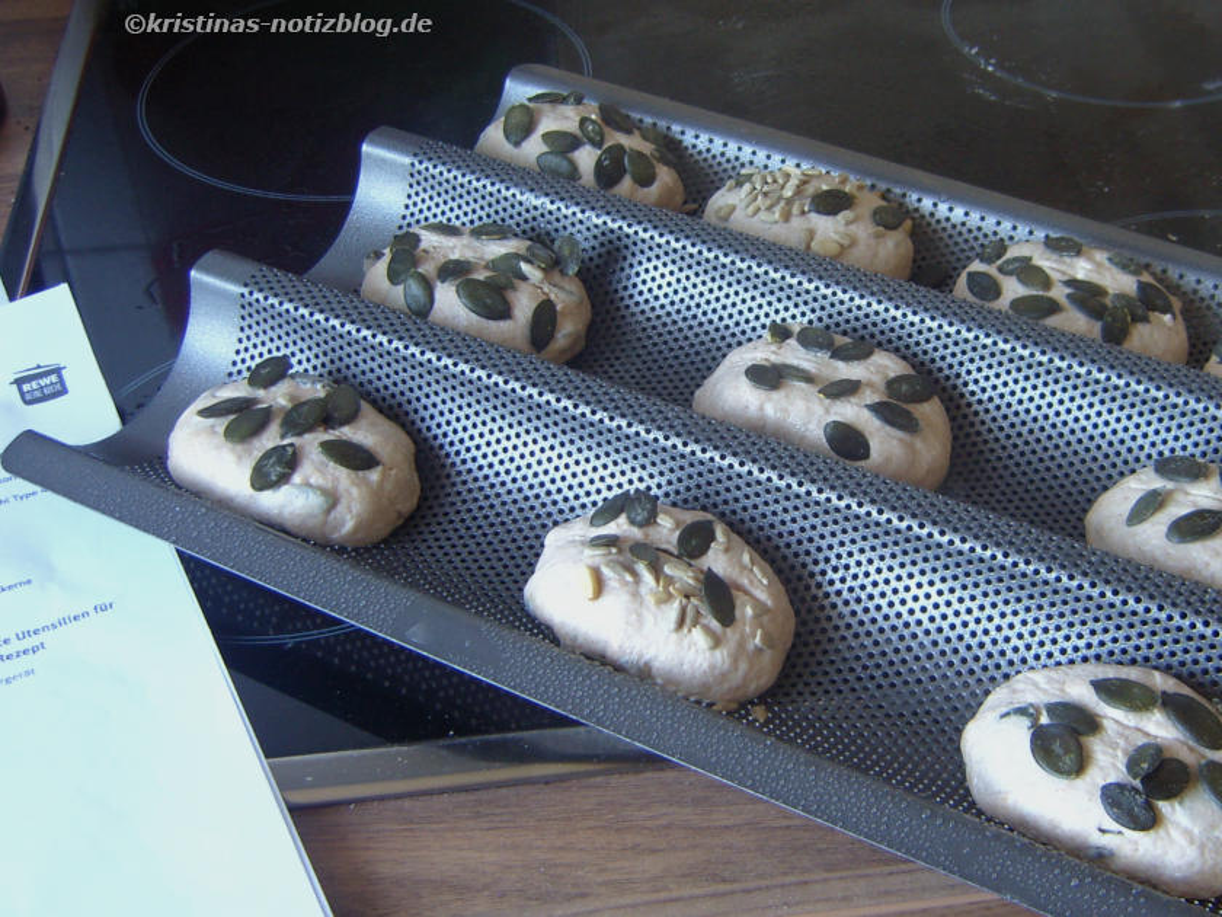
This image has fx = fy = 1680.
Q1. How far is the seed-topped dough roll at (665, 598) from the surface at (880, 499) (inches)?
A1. 2.6

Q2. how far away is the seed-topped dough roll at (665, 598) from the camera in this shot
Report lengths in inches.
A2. 17.8

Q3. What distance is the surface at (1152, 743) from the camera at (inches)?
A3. 16.8

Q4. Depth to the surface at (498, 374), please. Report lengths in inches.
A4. 19.3

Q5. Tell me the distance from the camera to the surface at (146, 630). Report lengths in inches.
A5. 18.8

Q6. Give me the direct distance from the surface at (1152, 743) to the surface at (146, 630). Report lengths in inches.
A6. 10.8

